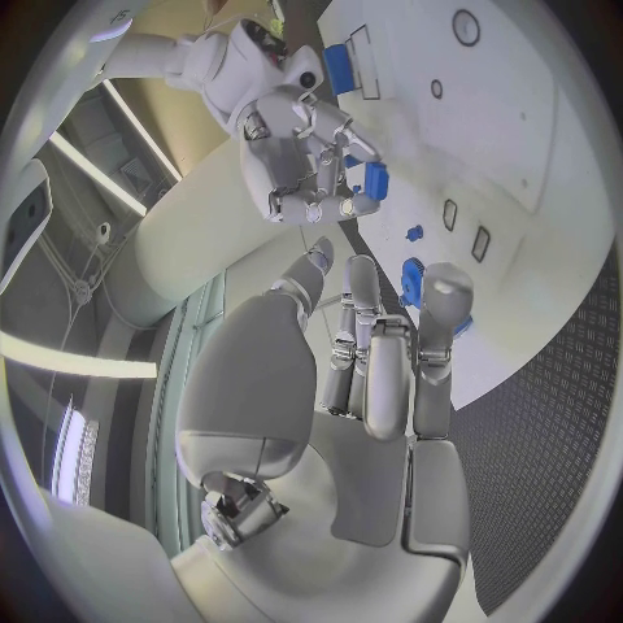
A string stretched from point (x=225, y=188) to point (x=226, y=209) would measure 127 millimeters.
Subtracting the depth of point (x=387, y=219) from that of point (x=225, y=165) gives 563 millimeters.
Between point (x=225, y=188) and point (x=392, y=258), the one that comes first in depth is point (x=392, y=258).
Relative to the camera, point (x=164, y=373) sits at a depth of 1234 millimeters.
The distance from the camera to point (x=226, y=209) is 1019 millimeters.
